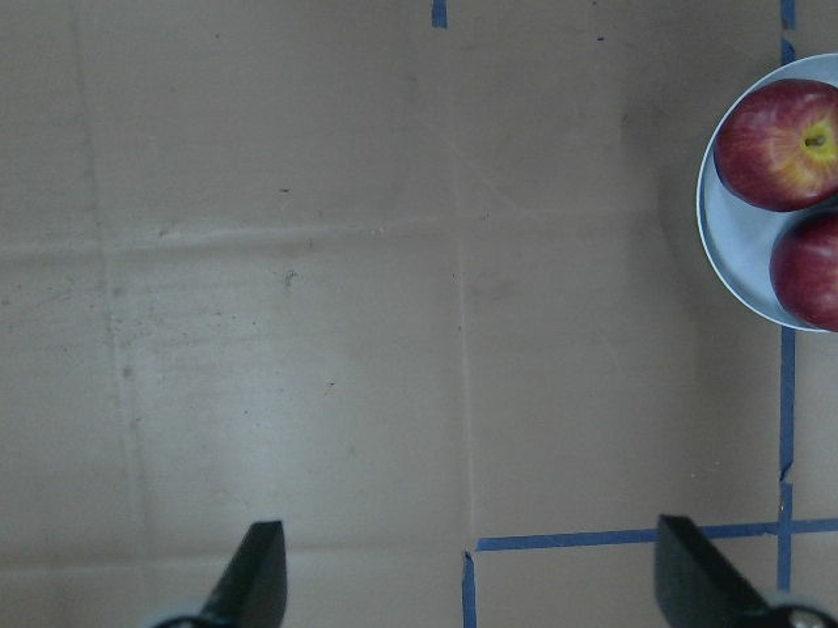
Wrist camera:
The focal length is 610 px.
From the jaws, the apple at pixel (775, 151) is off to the right as seen in the photo.
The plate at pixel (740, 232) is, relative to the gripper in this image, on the right.
